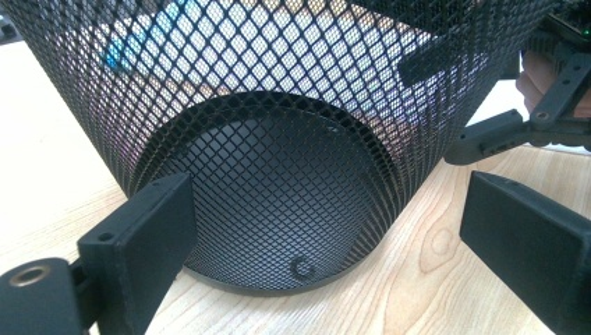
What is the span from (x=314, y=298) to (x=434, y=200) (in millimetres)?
131

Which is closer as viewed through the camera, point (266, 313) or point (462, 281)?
point (266, 313)

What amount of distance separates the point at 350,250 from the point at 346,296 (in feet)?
0.149

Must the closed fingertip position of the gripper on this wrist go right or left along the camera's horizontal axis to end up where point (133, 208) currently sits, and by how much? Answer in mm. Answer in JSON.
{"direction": "left", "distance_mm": 49}

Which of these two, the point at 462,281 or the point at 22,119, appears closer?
the point at 462,281

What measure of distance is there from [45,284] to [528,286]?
0.105m

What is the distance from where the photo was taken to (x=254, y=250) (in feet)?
0.472

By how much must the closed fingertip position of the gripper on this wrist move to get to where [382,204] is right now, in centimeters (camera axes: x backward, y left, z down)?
(-2.4, -3.0, 0.9)

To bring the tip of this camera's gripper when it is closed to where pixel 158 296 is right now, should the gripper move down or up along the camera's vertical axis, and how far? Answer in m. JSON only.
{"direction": "down", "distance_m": 0.025}

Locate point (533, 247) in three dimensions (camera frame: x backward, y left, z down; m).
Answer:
(-0.071, -0.056, 0.019)

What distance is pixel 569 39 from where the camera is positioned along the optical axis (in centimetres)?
18.5

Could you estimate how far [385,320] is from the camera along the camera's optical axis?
0.584ft

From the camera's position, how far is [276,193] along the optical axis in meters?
0.122

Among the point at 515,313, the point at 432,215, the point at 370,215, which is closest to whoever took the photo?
the point at 370,215

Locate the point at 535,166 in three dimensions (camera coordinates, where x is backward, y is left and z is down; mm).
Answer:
(-288, -230, -1)

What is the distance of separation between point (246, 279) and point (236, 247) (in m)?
0.029

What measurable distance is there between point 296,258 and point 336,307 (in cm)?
5.4

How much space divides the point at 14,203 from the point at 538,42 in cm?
36.9

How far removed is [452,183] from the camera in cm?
26.1

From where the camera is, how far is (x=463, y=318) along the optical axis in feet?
0.602

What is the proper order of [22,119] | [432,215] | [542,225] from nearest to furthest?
1. [542,225]
2. [432,215]
3. [22,119]

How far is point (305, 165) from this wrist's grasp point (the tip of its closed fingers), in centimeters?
1.0

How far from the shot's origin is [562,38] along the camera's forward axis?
0.616 ft

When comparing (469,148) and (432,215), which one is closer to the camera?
(469,148)

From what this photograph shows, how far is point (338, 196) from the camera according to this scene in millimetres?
127

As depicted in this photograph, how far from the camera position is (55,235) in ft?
0.626

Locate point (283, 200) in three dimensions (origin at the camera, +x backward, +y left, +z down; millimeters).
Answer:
(-125, 5, 13)
